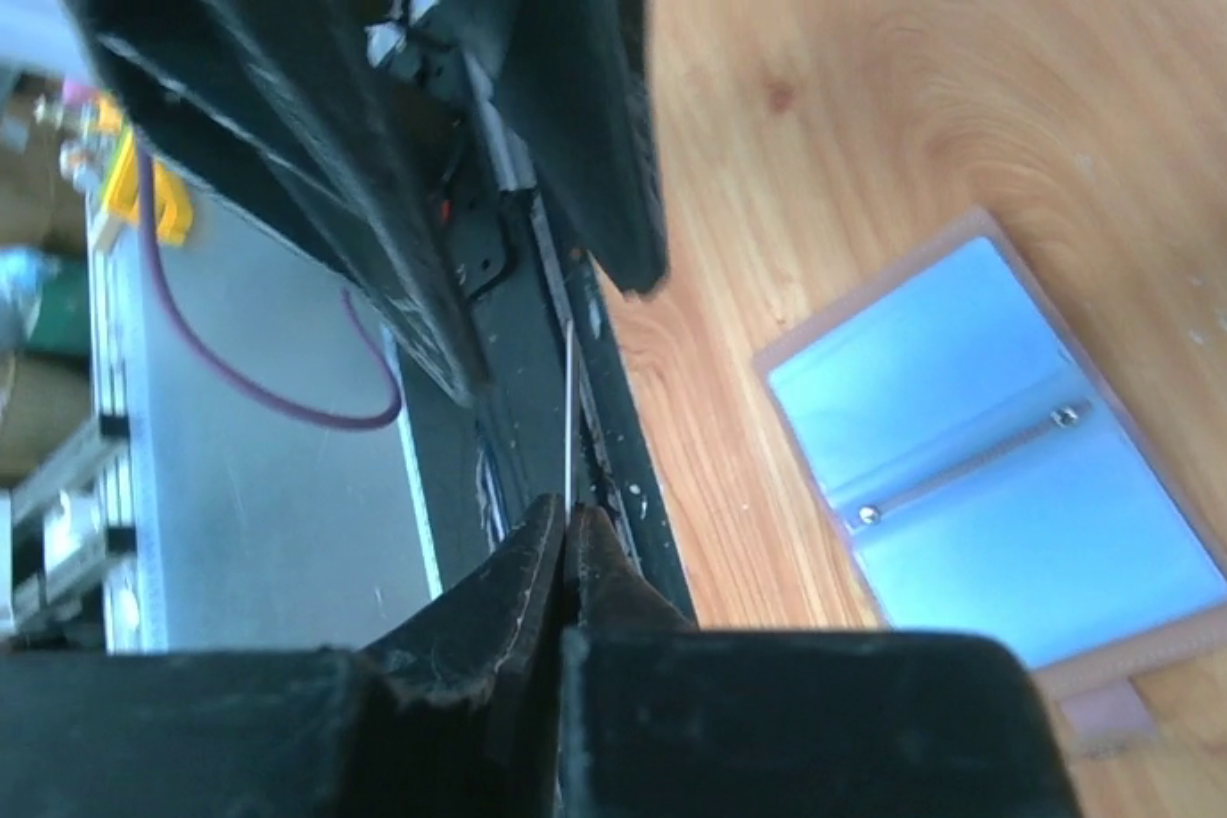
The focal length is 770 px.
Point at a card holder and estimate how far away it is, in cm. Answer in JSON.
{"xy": [1031, 542], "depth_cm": 24.9}
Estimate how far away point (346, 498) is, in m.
0.494
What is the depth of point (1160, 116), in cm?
24.4
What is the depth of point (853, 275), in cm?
30.2
